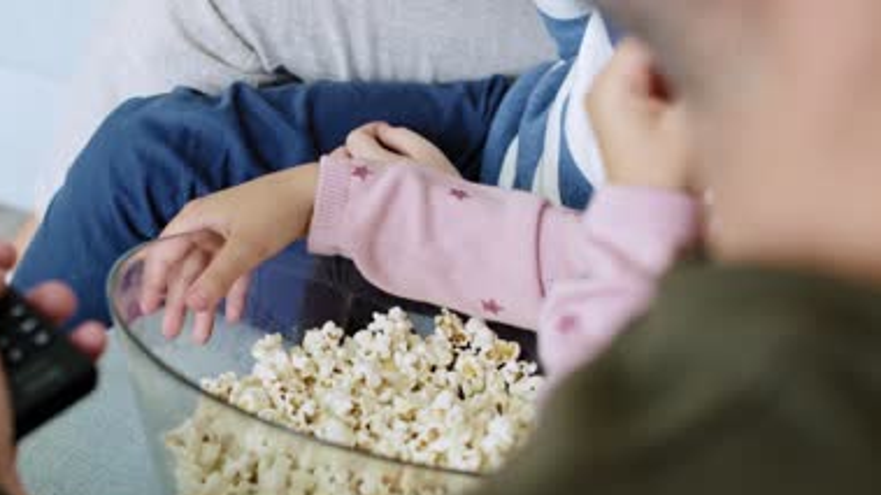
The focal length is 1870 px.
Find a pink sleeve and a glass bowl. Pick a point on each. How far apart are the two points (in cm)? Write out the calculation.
Pink sleeve: at (445, 238), depth ~ 110.6 cm
Glass bowl: at (247, 449), depth ~ 88.8 cm
Difference across the image ~ 15.2 cm
Depth difference = 110.6 - 88.8 = 21.8 cm
Total distance = sqrt(difference across the image**2 + depth difference**2) = sqrt(15.2**2 + 21.8**2) = 26.6 cm
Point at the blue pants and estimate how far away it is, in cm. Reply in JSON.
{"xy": [224, 156], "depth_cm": 125.4}
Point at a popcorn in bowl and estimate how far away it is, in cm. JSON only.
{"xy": [361, 412], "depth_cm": 101.3}
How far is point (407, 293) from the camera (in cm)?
108.0
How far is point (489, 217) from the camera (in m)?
1.104
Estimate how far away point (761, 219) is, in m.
0.685
